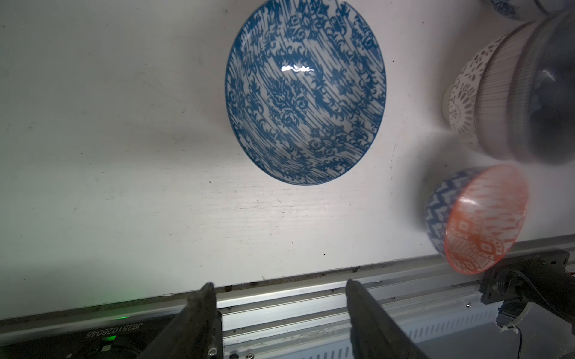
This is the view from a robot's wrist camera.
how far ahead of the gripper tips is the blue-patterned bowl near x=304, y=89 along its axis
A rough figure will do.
13 cm along the approach axis.
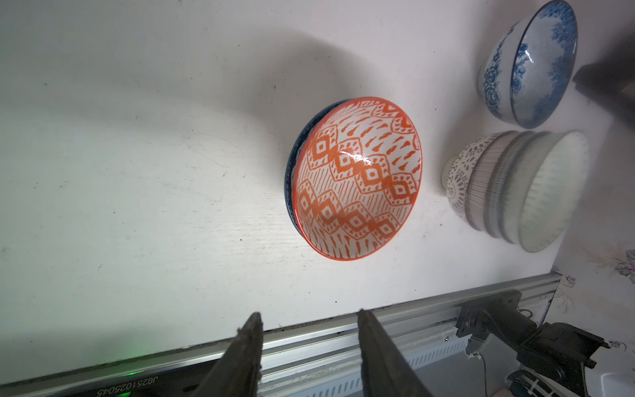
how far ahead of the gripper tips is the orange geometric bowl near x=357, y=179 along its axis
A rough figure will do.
14 cm along the approach axis.
